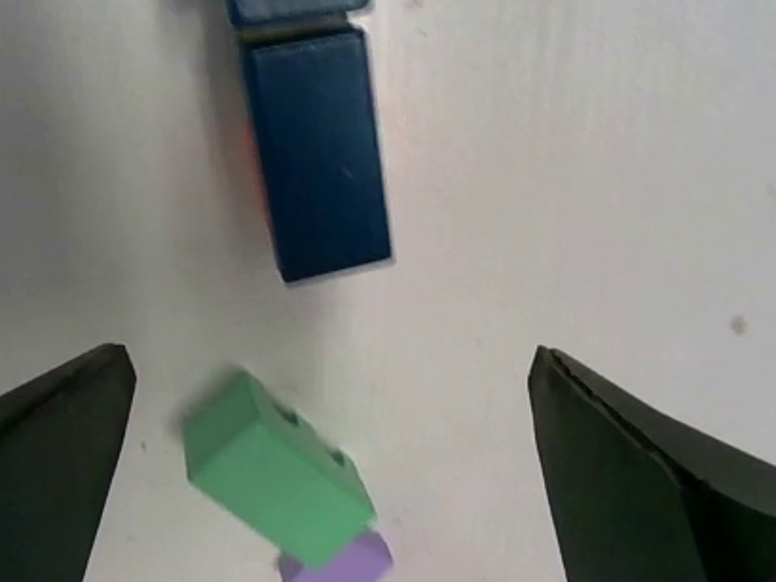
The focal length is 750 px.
Which one is less deep in the scene, the small purple cube at [353, 571] or the green block at [260, 463]? the green block
The green block at [260, 463] — how wide is it in reality? I need it in mm. approximately 37 mm
So how long's the green block at [260, 463]? I need it in mm. approximately 65 mm
what is distance between the small purple cube at [353, 571] and the green block at [260, 463]
I need it in mm. approximately 75 mm
